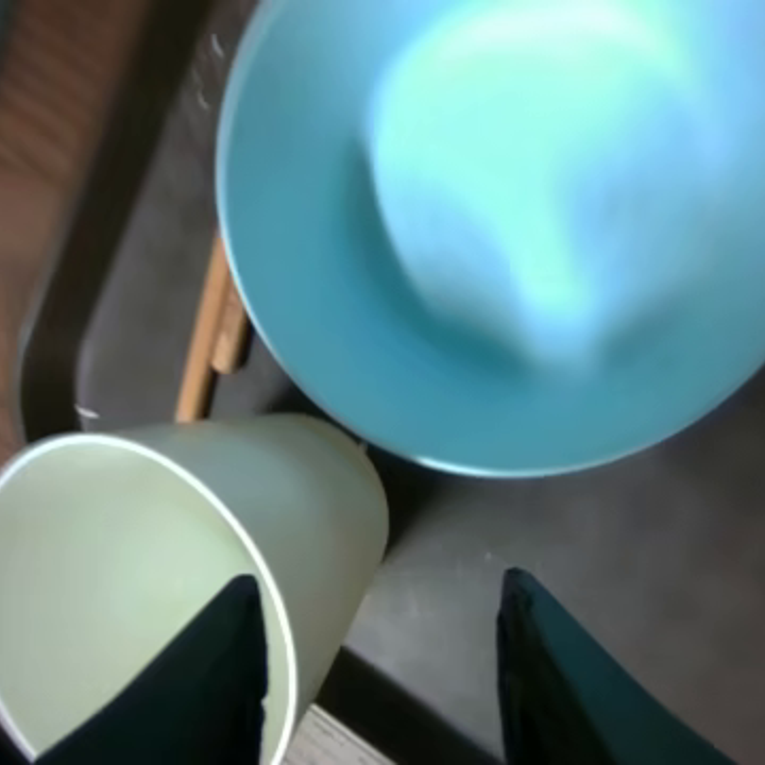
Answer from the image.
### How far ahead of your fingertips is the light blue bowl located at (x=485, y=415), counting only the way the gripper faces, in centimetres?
6.7 cm

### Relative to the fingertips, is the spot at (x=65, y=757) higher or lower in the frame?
lower

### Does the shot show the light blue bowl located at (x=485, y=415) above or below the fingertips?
above

